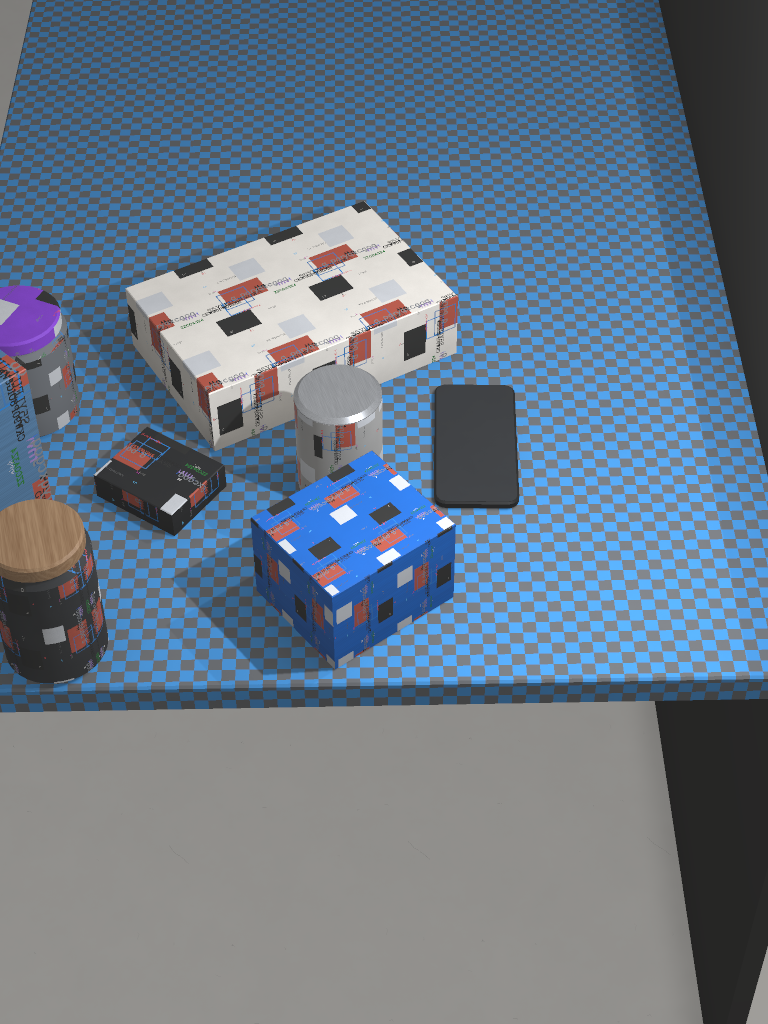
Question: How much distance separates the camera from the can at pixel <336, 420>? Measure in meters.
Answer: 1.49 meters

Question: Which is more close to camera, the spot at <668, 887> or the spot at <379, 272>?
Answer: the spot at <379, 272>

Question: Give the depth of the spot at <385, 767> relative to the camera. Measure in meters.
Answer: 2.19 meters

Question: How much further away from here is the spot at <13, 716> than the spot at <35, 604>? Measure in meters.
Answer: 0.89 meters

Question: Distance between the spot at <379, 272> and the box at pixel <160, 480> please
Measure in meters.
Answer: 0.30 meters

